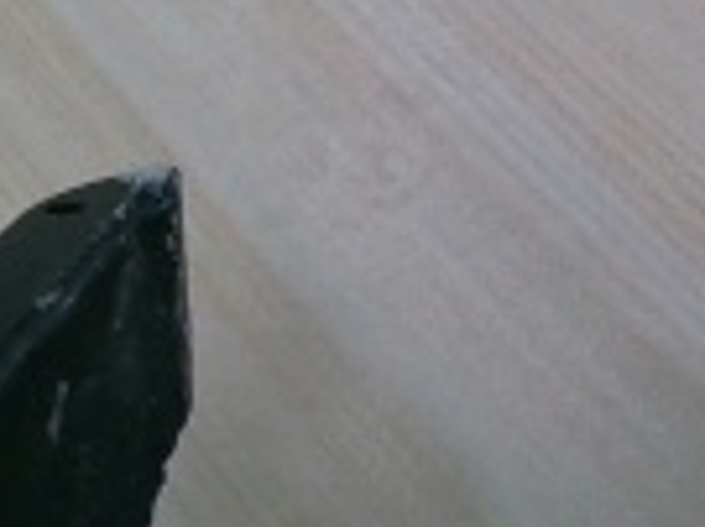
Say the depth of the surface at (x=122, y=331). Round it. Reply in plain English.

In this image, the depth of the surface at (x=122, y=331) is roughly 9 centimeters.

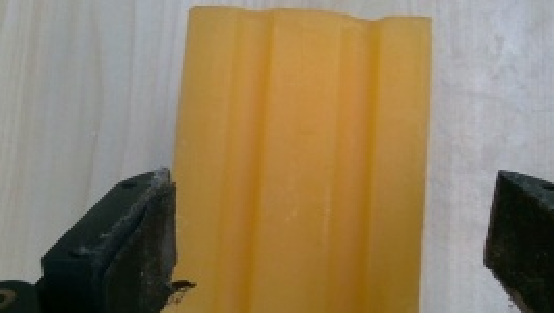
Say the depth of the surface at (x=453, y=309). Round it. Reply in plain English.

In this image, the depth of the surface at (x=453, y=309) is roughly 20 centimeters.

